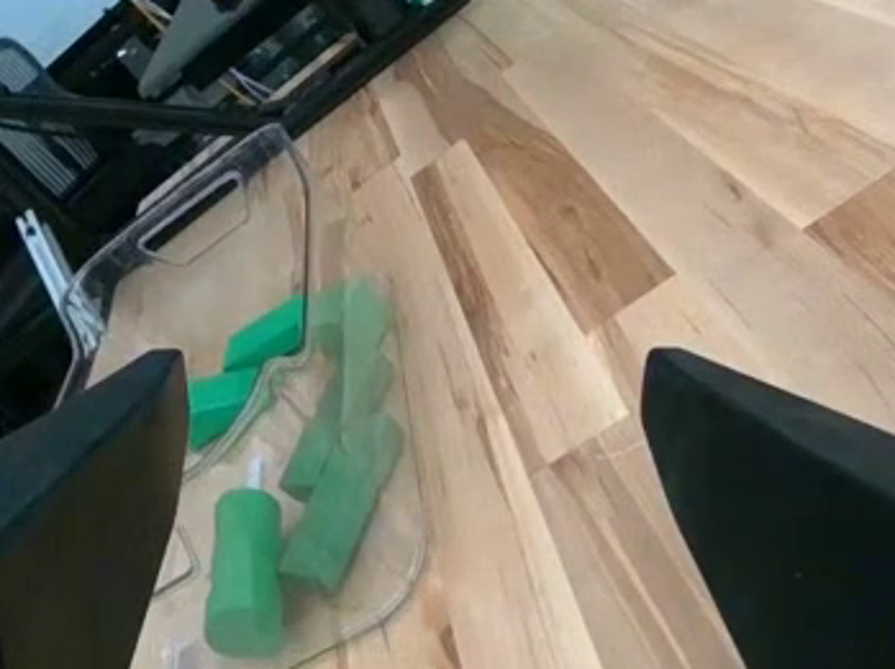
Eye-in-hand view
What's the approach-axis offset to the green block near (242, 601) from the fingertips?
15.3 centimetres.

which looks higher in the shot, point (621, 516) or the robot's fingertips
The robot's fingertips.

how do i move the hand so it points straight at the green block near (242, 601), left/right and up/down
5.1 centimetres to the left / 18.5 centimetres down.

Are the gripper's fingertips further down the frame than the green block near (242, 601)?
No.

